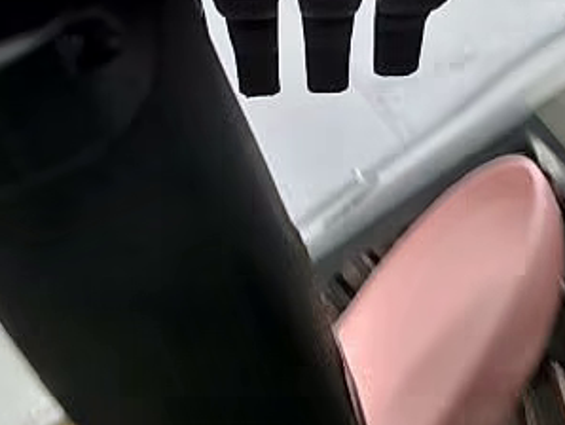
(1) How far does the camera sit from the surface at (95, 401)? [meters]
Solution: It's roughly 0.070 m from the lens.
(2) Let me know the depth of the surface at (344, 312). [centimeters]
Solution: 34.8 cm, roughly.
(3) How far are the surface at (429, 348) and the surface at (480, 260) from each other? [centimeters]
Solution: I get 4.4 cm.
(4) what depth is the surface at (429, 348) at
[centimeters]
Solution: Close to 25.3 cm.
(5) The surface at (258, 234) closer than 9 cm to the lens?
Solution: yes
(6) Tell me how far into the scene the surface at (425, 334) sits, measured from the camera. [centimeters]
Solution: Roughly 26.2 cm from the viewpoint.
